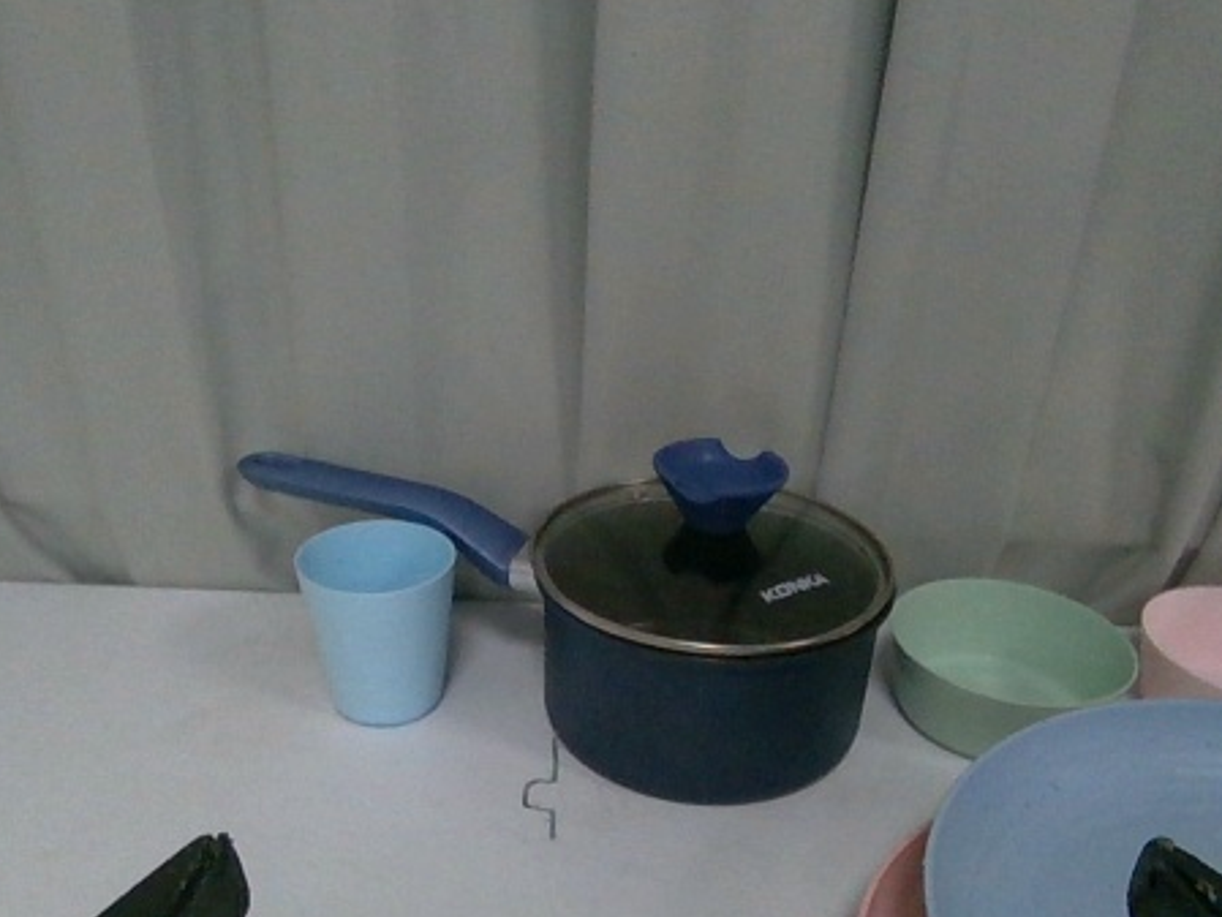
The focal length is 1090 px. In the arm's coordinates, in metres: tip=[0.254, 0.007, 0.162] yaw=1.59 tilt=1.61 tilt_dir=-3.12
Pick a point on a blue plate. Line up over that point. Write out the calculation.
Blue plate: at (1057, 888)
Going straight down, the gripper lands: below the image
Gap right in the image ≈ 0.198 m
Gap up in the image ≈ 0.254 m
Image right, in the arm's axes = (cos(yaw), sin(yaw)) = (cos(1.59), sin(1.59)) = (-0.019, 1.000)
Image up, in the arm's axes = (-sin(yaw), cos(yaw)) = (-1.000, -0.019)
Move = gap right × image right + gap up × image up = 0.198 × (-0.019, 1.000) + 0.254 × (-1.000, -0.019) = (-0.258, 0.193) m
Goal = tip + move = (0.254, 0.007) + (-0.258, 0.193) = (-0.004, 0.200) m
Distance to move = √((-0.258)² + 0.193²) = 0.322 m
Lined up before moving (within 0.02 m)? 0.322 ≥ 0.02, so no
